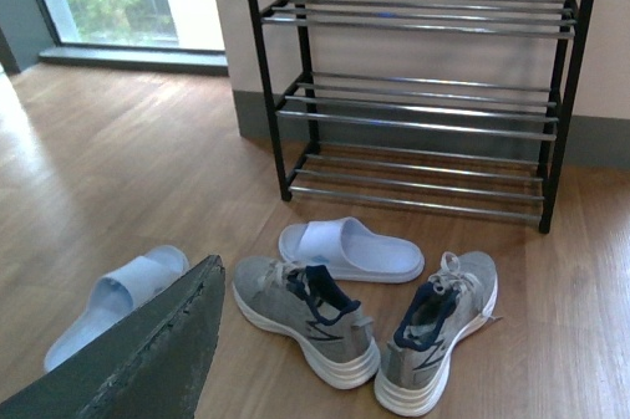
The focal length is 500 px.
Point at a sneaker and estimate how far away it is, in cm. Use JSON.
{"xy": [452, 305], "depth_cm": 61.4}
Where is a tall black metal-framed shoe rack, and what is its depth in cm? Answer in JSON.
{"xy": [512, 188], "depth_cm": 102.0}
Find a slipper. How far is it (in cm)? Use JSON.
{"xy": [122, 290], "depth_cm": 70.4}
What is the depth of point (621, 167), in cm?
104.5
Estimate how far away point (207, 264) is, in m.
0.091
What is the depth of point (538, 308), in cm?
75.3
